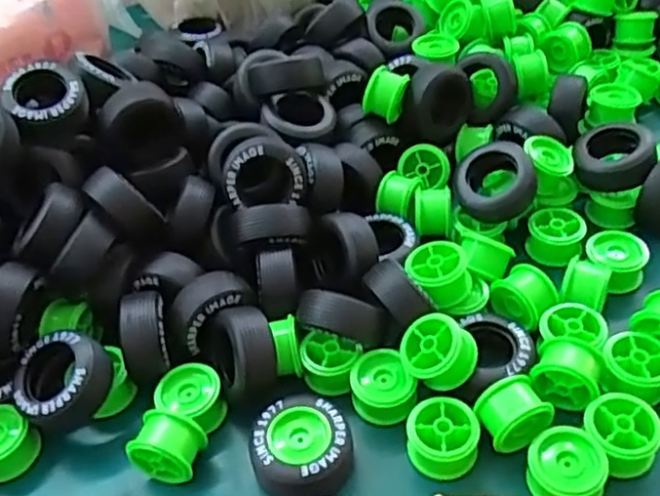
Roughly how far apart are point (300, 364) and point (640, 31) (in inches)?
16.12

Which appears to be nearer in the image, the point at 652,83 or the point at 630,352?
the point at 630,352

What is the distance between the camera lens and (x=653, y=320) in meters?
0.356

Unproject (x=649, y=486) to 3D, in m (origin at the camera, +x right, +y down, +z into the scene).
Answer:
(0.149, 0.111, 0.322)

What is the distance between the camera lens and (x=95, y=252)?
1.249 ft

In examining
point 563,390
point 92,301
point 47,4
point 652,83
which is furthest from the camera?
point 47,4

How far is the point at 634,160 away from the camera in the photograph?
1.396ft

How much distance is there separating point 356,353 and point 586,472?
12.4cm

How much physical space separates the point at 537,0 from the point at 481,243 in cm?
27.4

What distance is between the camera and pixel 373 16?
537 mm

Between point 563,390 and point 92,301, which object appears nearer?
point 563,390

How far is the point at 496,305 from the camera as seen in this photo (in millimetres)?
393

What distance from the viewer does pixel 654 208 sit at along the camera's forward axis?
1.382ft

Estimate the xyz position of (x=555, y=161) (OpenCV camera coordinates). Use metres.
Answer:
(0.144, -0.055, 0.442)

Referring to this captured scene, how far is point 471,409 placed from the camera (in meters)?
0.336

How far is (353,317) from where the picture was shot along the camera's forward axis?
1.184ft

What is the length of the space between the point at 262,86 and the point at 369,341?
7.58 inches

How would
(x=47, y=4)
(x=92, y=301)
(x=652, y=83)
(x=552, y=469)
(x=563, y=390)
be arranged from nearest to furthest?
(x=552, y=469) → (x=563, y=390) → (x=92, y=301) → (x=652, y=83) → (x=47, y=4)

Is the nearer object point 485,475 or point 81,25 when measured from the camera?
point 485,475

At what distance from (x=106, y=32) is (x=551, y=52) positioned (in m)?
0.409

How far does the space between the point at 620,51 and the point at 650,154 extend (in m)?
0.180

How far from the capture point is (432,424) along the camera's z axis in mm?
333

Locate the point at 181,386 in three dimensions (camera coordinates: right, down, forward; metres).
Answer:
(-0.077, 0.072, 0.363)
